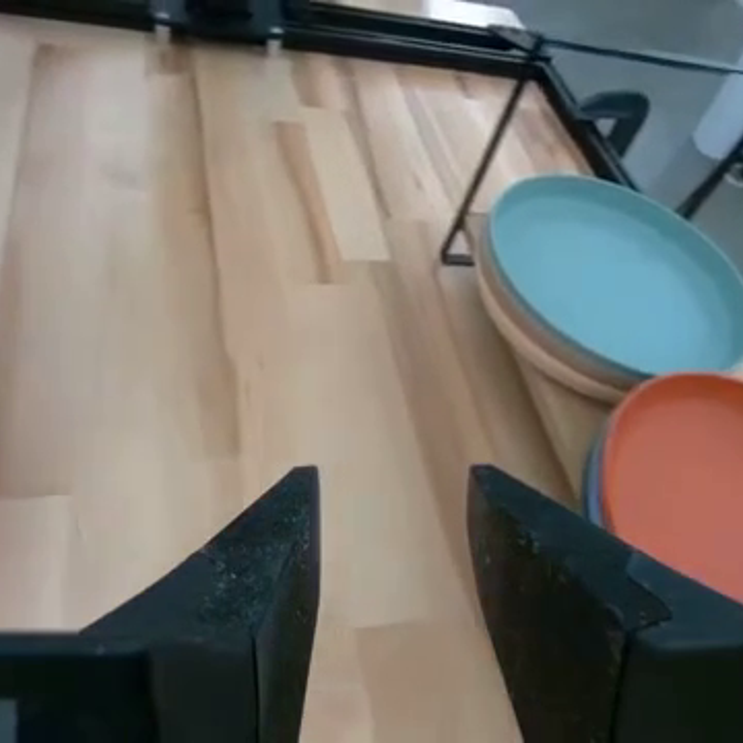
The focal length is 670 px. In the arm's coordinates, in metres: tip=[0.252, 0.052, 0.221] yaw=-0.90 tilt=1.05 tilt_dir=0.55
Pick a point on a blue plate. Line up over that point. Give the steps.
Blue plate: at (616, 271)
Where the gripper would land: below the picture
Gap right in the picture ≈ 0.234 m
Gap up in the picture ≈ 0.315 m
Picture right, in the arm's axes = (cos(yaw), sin(yaw)) = (cos(-0.90), sin(-0.90)) = (0.622, -0.783)
Picture up, in the arm's axes = (-sin(yaw), cos(yaw)) = (0.783, 0.622)
Move = gap right · picture right + gap up · picture up = 0.234 · (0.622, -0.783) + 0.315 · (0.783, 0.622) = (0.392, 0.013) m
Target = tip + move = (0.252, 0.052) + (0.392, 0.013) = (0.644, 0.065) m
Distance to move = √(0.392² + 0.013²) = 0.392 m
Lined up to begin with (within 0.02 m)? 0.392 ≥ 0.02, so no
